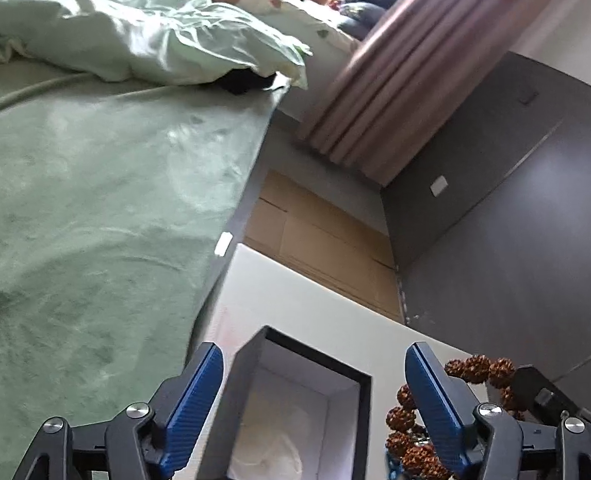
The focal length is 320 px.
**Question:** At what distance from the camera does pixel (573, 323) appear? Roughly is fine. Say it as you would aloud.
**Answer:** Fifty-four centimetres

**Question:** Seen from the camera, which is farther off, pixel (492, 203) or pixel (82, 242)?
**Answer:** Pixel (492, 203)

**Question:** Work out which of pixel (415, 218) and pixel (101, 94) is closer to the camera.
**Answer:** Pixel (101, 94)

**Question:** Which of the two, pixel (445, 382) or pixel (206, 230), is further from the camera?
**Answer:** Pixel (206, 230)

